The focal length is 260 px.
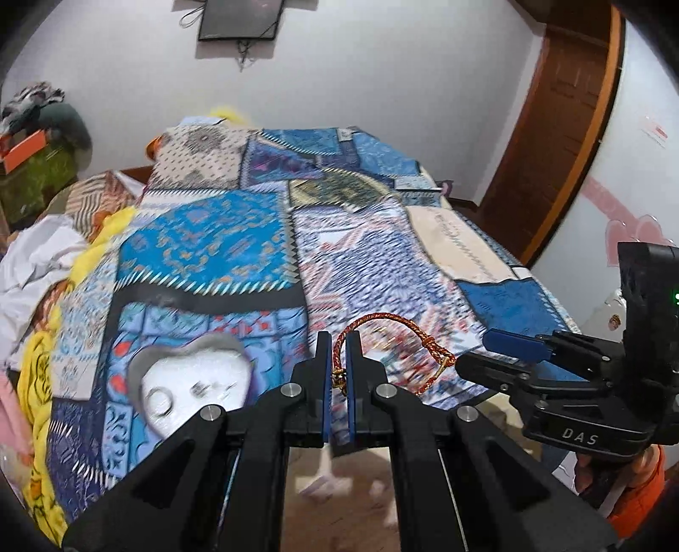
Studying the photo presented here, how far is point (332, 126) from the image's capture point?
1374 millimetres

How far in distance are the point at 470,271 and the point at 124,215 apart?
643 millimetres

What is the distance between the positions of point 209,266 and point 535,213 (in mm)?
1997

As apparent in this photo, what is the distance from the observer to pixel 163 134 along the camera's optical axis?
47.4cm

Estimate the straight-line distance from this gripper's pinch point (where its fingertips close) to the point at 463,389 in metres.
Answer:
0.109

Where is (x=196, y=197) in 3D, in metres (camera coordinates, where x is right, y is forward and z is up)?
(-0.302, 0.470, 0.160)

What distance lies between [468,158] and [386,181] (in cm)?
161.0

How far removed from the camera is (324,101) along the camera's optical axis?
1243 millimetres

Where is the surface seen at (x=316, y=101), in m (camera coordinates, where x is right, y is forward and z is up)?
(-0.135, 1.233, 0.967)

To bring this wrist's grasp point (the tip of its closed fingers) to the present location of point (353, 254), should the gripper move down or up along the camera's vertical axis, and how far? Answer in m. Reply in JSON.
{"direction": "up", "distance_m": 0.056}

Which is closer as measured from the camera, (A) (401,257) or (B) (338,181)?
(A) (401,257)

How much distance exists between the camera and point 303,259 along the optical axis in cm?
30.8

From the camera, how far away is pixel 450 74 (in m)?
1.239

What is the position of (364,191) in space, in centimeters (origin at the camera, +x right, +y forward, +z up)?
(5.0, 52.6, 17.3)

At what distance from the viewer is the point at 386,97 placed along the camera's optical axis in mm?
1310

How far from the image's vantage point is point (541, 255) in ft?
3.428

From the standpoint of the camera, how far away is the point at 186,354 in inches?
6.62

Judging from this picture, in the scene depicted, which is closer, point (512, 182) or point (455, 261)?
point (455, 261)

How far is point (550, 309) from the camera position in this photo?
0.297m

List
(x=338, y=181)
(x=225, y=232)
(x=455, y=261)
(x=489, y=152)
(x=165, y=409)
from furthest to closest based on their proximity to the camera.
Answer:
1. (x=489, y=152)
2. (x=338, y=181)
3. (x=455, y=261)
4. (x=225, y=232)
5. (x=165, y=409)

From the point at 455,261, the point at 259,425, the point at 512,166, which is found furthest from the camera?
the point at 512,166

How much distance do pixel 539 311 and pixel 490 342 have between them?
19.1cm

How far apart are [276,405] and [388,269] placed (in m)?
0.198

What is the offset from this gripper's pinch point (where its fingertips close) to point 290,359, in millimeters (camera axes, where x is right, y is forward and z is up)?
(-40, 68, -33)

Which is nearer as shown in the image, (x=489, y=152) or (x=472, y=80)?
(x=472, y=80)

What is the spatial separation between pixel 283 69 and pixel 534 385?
1.529 metres

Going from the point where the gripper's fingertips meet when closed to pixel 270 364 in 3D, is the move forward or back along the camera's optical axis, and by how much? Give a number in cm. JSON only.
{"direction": "forward", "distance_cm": 7.1}
